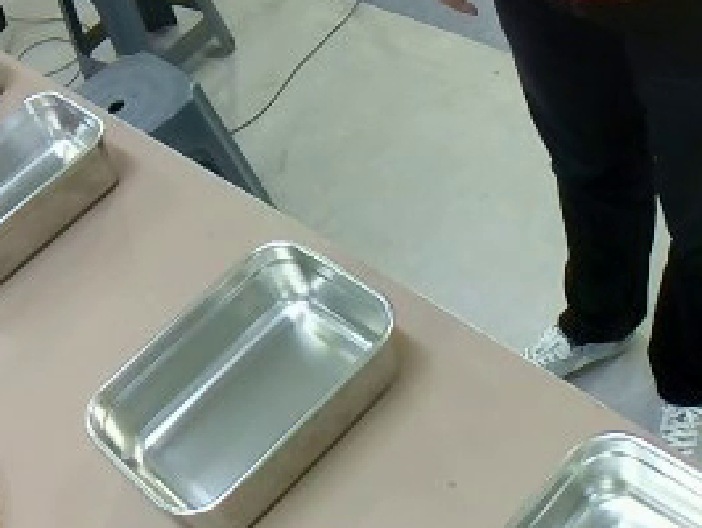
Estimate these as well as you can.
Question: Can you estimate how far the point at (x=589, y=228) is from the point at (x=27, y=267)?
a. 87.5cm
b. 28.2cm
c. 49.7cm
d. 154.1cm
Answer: a.

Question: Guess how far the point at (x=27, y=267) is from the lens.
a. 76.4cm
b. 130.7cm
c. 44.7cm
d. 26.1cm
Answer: a.

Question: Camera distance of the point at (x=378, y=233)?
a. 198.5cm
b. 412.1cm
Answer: a.

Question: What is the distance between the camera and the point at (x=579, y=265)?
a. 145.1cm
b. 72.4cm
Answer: a.

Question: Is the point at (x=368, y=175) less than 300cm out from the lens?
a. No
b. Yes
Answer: b.

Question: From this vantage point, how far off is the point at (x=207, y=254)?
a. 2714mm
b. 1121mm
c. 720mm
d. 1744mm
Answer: c.

